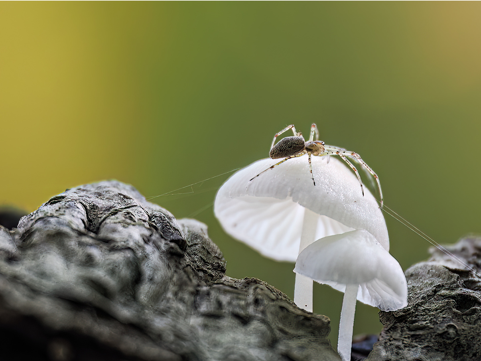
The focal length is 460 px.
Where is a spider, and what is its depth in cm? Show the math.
Position in the image: (314, 150)
Endpoints: (273, 141), (377, 176)
Size in the image = √((377 − 273)² + (176 − 141)²) = 110 px
True size ≈ 1.1 cm
Depth = focal length × true size / size in the image = 460 × 1.1 / 110 = 4.6 cm
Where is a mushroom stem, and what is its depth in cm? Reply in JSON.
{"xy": [303, 280], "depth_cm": 4.0}
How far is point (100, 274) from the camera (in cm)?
2.9
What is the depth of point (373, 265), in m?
0.032
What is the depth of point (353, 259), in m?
0.032
